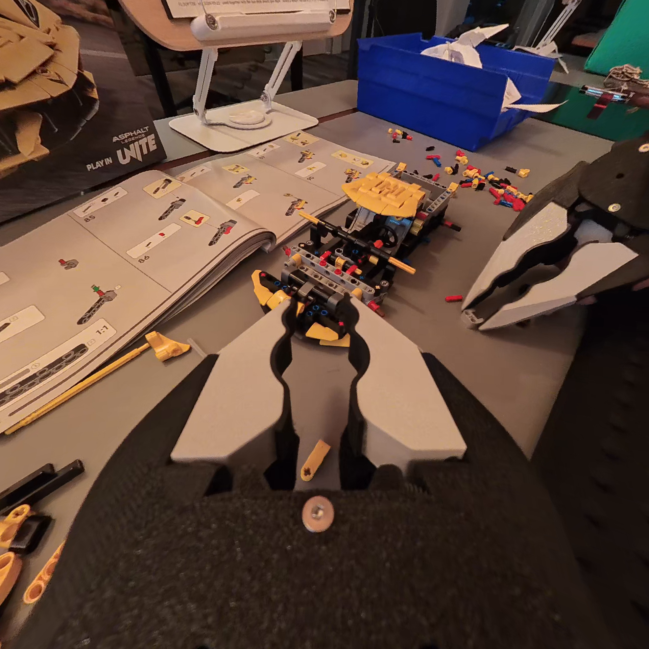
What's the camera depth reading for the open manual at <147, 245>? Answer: As far as I can tell, the open manual at <147, 245> is 259 millimetres from the camera.
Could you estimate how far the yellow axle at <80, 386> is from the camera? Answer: The distance from the camera to the yellow axle at <80, 386> is 182 millimetres.
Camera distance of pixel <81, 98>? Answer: The distance from the camera to pixel <81, 98> comes out to 286 millimetres.
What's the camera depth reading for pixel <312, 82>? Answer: The camera sees pixel <312, 82> at a depth of 3085 millimetres.
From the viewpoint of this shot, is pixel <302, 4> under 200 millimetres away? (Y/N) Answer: N
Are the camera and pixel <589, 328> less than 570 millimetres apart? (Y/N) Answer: Y
